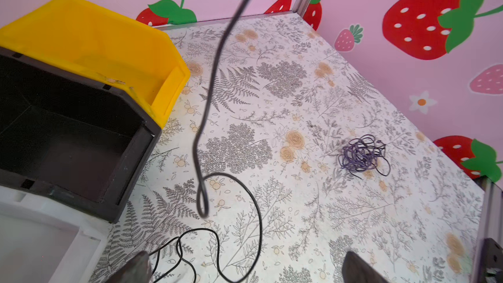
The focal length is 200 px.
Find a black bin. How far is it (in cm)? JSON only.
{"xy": [66, 136], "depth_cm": 25.4}
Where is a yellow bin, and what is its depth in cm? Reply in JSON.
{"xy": [72, 34], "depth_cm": 28.5}
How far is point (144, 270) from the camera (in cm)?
8.8
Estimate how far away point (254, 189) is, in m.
0.303
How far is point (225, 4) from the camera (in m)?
0.514
